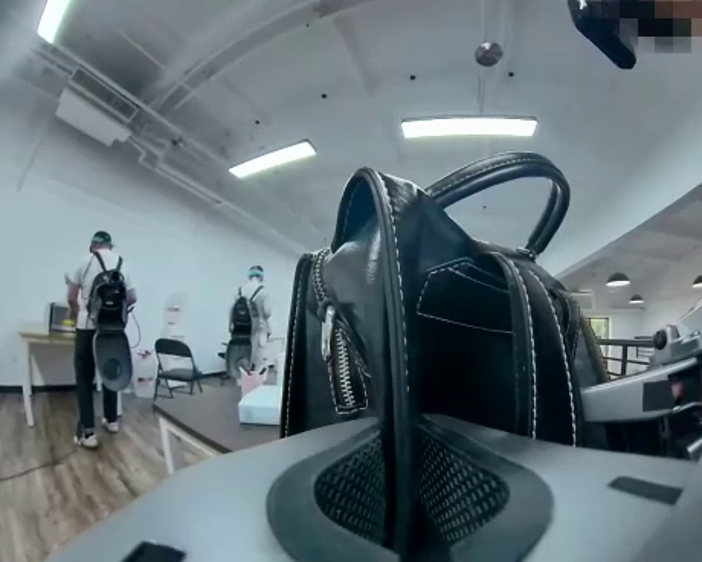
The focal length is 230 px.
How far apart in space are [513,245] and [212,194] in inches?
253.90

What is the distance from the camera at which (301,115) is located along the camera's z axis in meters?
2.860

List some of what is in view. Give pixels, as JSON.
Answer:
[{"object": "backpack", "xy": [476, 324]}]

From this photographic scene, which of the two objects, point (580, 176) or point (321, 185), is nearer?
point (580, 176)

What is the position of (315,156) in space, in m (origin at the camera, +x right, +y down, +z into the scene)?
(-0.654, -2.088, 3.732)

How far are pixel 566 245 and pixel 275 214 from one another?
5570mm

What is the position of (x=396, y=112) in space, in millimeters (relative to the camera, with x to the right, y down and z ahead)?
(491, -2211, 2628)

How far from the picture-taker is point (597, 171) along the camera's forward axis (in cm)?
195.8

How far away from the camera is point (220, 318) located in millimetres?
4035

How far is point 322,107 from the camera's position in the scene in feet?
8.875

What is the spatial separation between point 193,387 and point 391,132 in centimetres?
431.8

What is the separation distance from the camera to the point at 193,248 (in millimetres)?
3657

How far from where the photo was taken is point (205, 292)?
383.6 cm

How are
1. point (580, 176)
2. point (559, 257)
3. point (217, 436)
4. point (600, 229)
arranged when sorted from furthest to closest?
point (559, 257), point (580, 176), point (600, 229), point (217, 436)

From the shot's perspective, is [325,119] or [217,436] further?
[325,119]

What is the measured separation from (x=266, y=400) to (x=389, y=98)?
10.566 feet

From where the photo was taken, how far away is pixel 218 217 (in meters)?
4.055

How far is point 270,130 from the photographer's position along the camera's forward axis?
10.322ft
